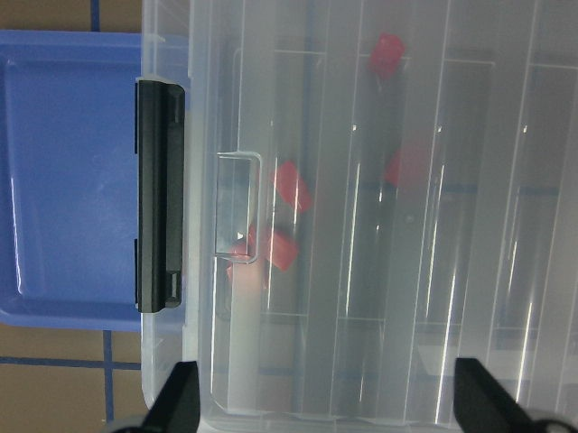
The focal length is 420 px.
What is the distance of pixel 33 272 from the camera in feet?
1.652

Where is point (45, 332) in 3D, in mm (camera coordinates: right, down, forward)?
(-305, 142, 518)

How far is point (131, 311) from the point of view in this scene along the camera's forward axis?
1.636 feet

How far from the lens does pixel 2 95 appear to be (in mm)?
468

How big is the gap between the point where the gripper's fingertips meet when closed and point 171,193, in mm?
206

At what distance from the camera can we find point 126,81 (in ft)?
1.530

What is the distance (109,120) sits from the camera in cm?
47.4

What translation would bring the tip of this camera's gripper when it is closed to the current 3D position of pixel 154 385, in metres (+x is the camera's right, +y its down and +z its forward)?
(-0.123, 0.078, 0.178)

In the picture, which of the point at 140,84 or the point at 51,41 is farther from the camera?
the point at 51,41

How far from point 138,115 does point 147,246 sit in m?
0.098

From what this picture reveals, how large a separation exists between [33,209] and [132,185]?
12.2 cm

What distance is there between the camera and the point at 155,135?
30.8 cm

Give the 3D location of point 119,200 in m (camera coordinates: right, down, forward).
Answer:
(-0.200, -0.020, 0.487)

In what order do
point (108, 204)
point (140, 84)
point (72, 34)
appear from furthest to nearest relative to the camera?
point (108, 204), point (72, 34), point (140, 84)

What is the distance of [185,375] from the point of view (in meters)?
0.133

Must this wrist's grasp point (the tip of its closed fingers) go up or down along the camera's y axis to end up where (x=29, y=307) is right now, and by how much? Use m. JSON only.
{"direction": "down", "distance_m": 0.049}

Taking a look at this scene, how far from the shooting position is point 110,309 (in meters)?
0.499

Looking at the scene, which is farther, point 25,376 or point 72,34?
point 25,376

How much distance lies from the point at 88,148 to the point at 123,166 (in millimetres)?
45

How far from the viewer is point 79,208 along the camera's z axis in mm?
490

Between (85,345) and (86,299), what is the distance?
0.205 feet

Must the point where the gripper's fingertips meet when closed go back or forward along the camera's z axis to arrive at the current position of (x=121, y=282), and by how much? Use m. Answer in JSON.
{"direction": "forward", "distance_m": 0.342}

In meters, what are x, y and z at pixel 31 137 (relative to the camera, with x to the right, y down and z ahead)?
(-0.298, -0.092, 0.478)

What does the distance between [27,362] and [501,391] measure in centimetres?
58.0

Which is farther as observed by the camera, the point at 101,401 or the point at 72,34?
the point at 101,401

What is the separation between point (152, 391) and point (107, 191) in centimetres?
24.9

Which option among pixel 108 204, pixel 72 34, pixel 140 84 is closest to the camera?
pixel 140 84
